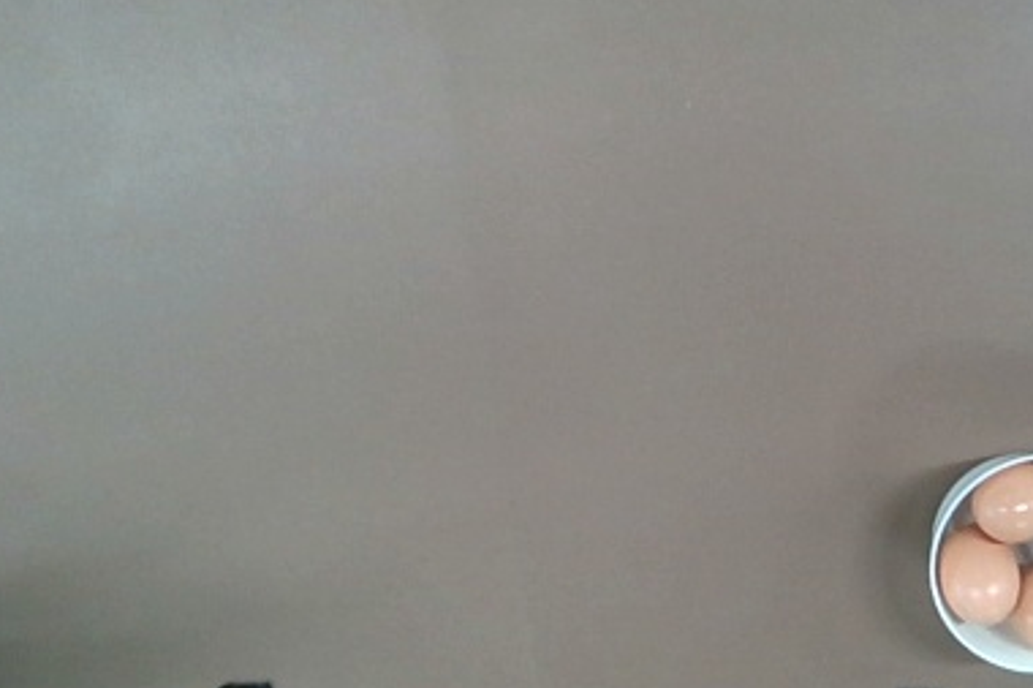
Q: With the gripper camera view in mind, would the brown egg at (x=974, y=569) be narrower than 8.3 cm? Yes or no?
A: yes
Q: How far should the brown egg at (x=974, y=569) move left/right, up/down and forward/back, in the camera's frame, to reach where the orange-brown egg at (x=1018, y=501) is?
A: right by 2.0 cm, up by 3.6 cm, back by 0.7 cm
